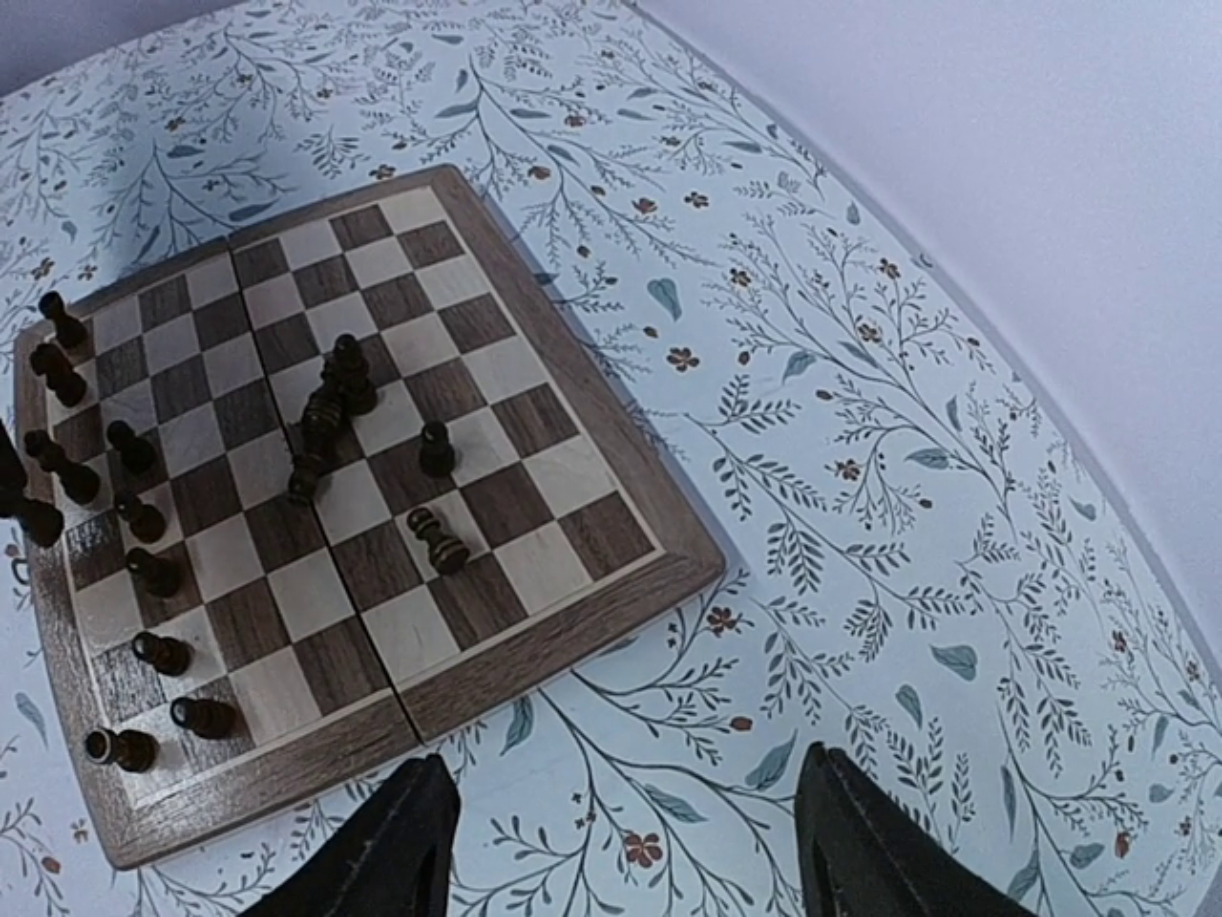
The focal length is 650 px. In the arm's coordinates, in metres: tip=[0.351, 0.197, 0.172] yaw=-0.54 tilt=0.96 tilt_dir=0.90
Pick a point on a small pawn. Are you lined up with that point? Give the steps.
Small pawn: pixel (142, 516)
Spot straight below the gripper: (545, 787)
Error right in the image ≈ -0.172 m
Error up in the image ≈ 0.086 m
Image right, in the arm's axes = (cos(yaw), sin(yaw)) = (cos(-0.54), sin(-0.54)) = (0.858, -0.514)
Image up, in the arm's axes = (-sin(yaw), cos(yaw)) = (0.514, 0.858)
Move = error right * image right + error up * image up = -0.172 * (0.858, -0.514) + 0.086 * (0.514, 0.858) = (-0.103, 0.162) m
New position = tip + move = (0.351, 0.197) + (-0.103, 0.162) = (0.248, 0.359) m
Distance to move = sqrt((-0.103)^2 + 0.162^2) = 0.192 m
Lined up (within 0.02 m)? 0.192 >= 0.02, so no
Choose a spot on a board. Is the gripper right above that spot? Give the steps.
Board: pixel (350, 654)
Spot straight below the gripper: (545, 787)
Error right in the image ≈ -0.076 m
Error up in the image ≈ 0.045 m
Image right, in the arm's axes = (cos(yaw), sin(yaw)) = (cos(-0.54), sin(-0.54)) = (0.858, -0.514)
Image up, in the arm's axes = (-sin(yaw), cos(yaw)) = (0.514, 0.858)
Move = error right * image right + error up * image up = -0.076 * (0.858, -0.514) + 0.045 * (0.514, 0.858) = (-0.042, 0.078) m
New position = tip + move = (0.351, 0.197) + (-0.042, 0.078) = (0.309, 0.275) m
Distance to move = sqrt((-0.042)^2 + 0.078^2) = 0.089 m
Lined up (within 0.02 m)? 0.089 >= 0.02, so no
